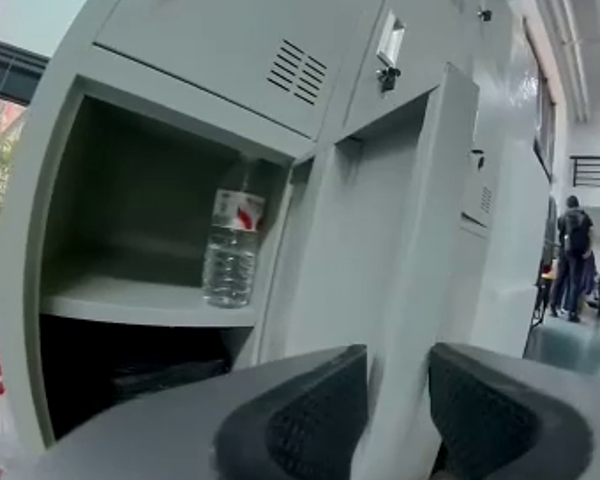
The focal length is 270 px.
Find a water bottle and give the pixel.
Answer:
[230,249]

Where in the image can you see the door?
(420, 207)

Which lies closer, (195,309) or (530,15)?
(195,309)

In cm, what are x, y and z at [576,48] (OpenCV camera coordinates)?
(442.1, -338.5, 220.6)

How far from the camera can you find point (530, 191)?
26.56 inches

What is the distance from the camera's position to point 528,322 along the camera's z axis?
871 millimetres

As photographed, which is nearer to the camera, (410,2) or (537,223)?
(410,2)

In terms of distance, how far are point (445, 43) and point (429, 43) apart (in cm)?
6.7

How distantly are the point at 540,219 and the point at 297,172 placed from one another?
1.089 meters

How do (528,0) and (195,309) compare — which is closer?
(195,309)

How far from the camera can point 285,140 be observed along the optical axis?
30.0 cm

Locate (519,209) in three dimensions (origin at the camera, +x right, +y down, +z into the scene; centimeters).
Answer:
(67.2, -9.0, 63.3)

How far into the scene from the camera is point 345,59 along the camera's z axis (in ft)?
1.030

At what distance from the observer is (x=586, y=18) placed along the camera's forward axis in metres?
1.755

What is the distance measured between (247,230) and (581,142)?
7.267m

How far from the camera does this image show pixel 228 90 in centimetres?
26.2

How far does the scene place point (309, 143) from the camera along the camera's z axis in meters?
0.315

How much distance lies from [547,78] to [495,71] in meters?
5.345

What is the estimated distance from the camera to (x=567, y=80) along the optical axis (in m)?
2.877
